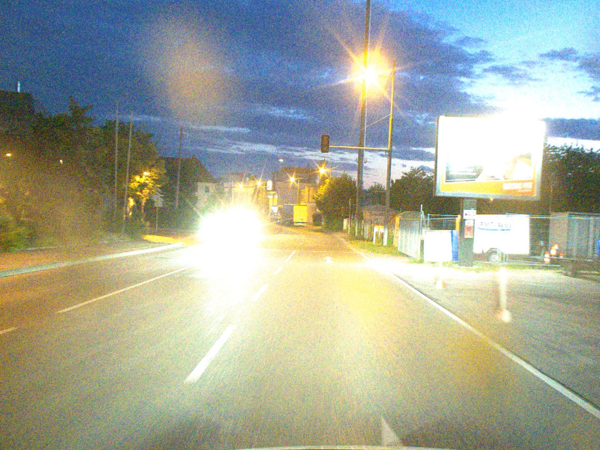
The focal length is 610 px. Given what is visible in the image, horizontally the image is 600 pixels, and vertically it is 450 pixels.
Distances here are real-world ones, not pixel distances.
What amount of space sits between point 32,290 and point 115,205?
26352 mm

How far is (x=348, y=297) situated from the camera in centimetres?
1262

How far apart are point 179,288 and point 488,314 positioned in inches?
274

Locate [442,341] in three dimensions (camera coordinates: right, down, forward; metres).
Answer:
(1.92, 1.49, 8.13)

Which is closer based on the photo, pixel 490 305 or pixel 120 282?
pixel 490 305

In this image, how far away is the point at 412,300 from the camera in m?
12.5

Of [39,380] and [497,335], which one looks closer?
[39,380]

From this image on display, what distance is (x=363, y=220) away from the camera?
63.7 meters

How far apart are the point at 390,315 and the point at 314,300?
7.65 ft

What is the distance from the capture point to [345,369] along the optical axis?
646 cm

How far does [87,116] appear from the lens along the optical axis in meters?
27.8

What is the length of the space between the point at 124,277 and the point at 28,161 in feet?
104

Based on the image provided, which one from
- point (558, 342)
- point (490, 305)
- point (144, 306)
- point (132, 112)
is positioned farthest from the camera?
point (132, 112)

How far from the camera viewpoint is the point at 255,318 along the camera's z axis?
9619 millimetres

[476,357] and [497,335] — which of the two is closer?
[476,357]

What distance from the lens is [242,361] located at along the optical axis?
6.75m

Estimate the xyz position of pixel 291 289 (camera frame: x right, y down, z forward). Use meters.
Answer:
(-0.20, 1.44, 14.23)

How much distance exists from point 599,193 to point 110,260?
95.8ft

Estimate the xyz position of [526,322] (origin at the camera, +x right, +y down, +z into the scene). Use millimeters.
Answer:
(3849, 1579, 10157)

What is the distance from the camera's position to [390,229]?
130ft

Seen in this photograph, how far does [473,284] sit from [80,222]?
733 inches

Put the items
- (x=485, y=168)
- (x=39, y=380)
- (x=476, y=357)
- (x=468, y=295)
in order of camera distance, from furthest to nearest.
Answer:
(x=485, y=168) → (x=468, y=295) → (x=476, y=357) → (x=39, y=380)

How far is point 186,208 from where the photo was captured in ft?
251
